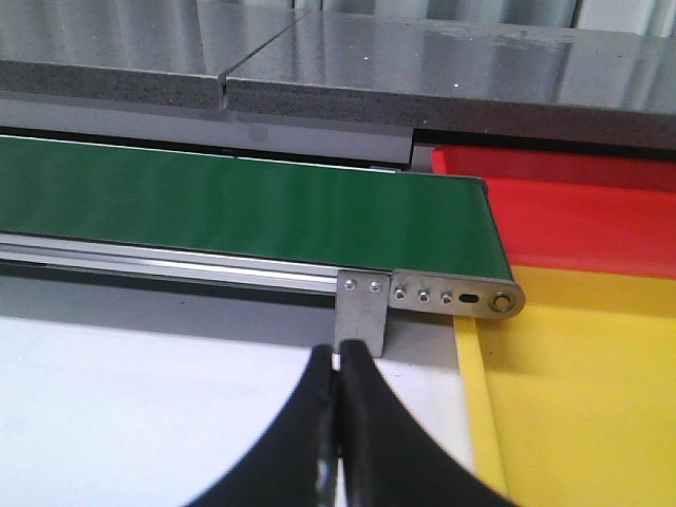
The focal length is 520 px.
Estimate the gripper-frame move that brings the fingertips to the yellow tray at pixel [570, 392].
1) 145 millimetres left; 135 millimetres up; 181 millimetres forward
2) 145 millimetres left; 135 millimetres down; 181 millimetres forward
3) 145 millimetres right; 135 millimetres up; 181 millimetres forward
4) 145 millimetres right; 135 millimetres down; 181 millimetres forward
4
